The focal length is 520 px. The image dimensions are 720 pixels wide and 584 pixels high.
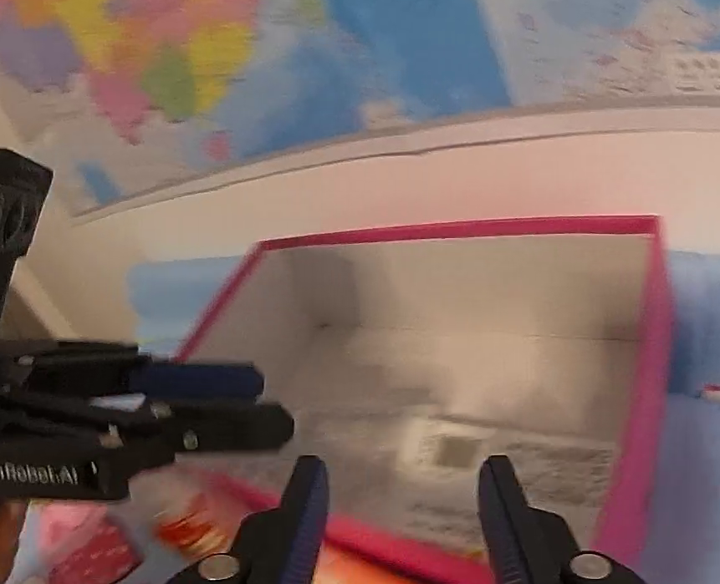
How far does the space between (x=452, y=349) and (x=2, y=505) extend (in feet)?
0.930

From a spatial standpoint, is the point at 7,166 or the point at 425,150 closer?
the point at 7,166

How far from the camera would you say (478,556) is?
8.36 inches

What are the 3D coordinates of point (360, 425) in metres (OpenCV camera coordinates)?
(0.000, 0.086, 0.325)

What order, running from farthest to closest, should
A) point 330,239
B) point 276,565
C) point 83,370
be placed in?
point 330,239
point 83,370
point 276,565

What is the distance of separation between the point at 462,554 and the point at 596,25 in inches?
10.45

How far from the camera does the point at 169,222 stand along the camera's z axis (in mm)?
583

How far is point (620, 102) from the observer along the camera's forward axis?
230mm

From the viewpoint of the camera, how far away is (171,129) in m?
0.455

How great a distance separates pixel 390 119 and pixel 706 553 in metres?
0.307

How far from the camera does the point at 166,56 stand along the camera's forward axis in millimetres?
388

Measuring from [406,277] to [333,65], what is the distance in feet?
0.490

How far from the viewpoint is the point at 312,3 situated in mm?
288

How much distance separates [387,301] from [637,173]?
191 mm

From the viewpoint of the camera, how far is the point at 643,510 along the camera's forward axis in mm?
191

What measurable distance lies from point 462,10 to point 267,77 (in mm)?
161

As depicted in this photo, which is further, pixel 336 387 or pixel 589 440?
pixel 336 387

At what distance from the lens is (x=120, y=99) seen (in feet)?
1.535

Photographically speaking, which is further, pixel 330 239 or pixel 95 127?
pixel 95 127

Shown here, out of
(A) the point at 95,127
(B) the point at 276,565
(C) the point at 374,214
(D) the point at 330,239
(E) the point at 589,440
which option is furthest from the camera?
(A) the point at 95,127

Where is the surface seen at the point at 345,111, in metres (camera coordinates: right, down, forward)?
(-0.011, -0.123, 0.335)

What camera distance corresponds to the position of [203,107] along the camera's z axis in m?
0.409

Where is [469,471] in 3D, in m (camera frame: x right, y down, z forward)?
(0.057, 0.095, 0.256)
